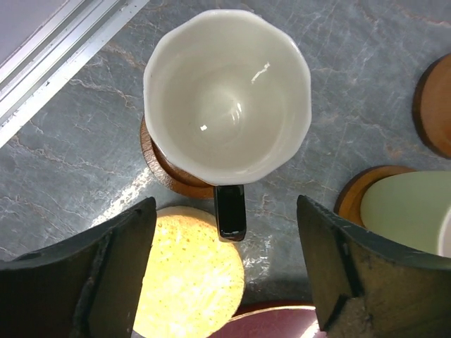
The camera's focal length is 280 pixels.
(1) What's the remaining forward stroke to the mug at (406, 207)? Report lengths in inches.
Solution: Roughly 1.0 inches ahead of the tips.
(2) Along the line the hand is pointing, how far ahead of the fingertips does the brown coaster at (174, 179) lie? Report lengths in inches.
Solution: 2.7 inches ahead.
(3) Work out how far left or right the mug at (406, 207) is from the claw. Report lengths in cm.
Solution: That's 13.0 centimeters to the right.
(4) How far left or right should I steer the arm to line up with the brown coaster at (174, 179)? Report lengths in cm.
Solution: That's 4.6 centimeters to the left.
